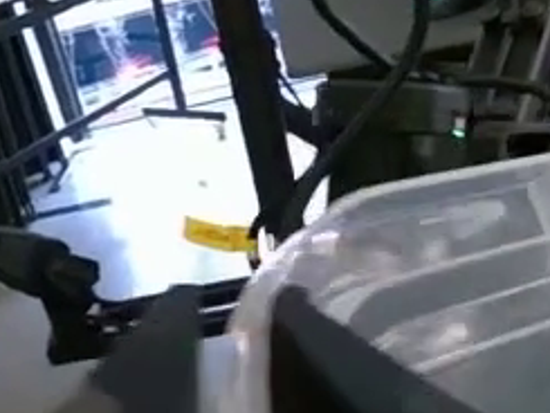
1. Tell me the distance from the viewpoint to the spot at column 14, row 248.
28.2 inches.
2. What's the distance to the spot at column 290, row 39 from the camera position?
47.9 inches.
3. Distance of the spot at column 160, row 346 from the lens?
3.3 inches.
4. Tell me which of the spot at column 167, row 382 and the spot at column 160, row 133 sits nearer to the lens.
The spot at column 167, row 382.
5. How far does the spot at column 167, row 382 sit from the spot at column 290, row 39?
46.5 inches.
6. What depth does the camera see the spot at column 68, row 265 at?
29.3 inches.
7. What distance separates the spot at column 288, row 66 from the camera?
43.6 inches.
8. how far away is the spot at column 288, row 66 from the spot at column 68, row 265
20.2 inches.
